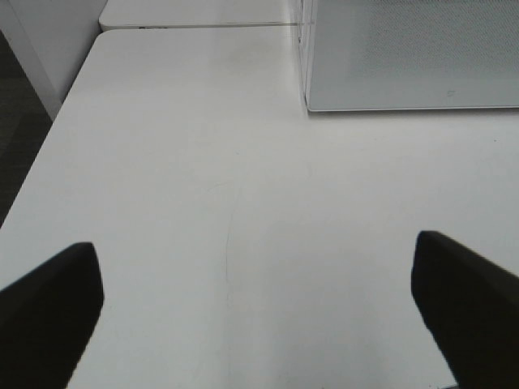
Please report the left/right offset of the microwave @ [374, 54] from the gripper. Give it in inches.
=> right 5.5
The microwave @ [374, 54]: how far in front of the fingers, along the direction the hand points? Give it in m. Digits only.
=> 0.383
